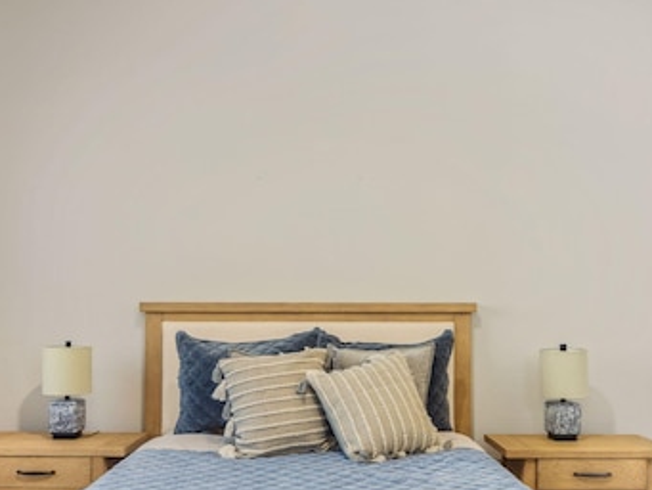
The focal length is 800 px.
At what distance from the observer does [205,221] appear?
12.9 ft

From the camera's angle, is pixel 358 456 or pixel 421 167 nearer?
pixel 358 456

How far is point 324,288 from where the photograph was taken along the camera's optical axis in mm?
3925

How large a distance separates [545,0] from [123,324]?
263cm

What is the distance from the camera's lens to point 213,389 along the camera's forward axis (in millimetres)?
3436

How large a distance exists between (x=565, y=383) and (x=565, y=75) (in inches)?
60.8

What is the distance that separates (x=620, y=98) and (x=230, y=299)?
7.12 feet

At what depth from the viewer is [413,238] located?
13.0 feet

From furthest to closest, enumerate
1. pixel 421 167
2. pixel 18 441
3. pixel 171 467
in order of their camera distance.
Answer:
pixel 421 167
pixel 18 441
pixel 171 467

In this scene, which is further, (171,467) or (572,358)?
(572,358)

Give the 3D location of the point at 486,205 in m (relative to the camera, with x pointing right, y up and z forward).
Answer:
(0.79, 0.19, 4.00)

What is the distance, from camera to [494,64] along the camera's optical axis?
4.07 m

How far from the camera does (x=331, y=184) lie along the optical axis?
398 cm

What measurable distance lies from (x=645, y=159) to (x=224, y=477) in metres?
2.68

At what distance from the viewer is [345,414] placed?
9.76 ft

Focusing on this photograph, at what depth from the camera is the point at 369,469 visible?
2.74m

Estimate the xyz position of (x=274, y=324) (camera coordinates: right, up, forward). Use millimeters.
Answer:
(-250, -384, 3819)

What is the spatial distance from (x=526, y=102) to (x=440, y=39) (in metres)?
0.53

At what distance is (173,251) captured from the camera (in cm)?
392

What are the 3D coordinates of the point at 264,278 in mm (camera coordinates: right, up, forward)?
(-303, -167, 3918)

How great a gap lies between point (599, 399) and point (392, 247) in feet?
4.14

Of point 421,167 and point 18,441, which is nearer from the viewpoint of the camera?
point 18,441

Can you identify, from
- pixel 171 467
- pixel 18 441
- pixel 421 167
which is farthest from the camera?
pixel 421 167
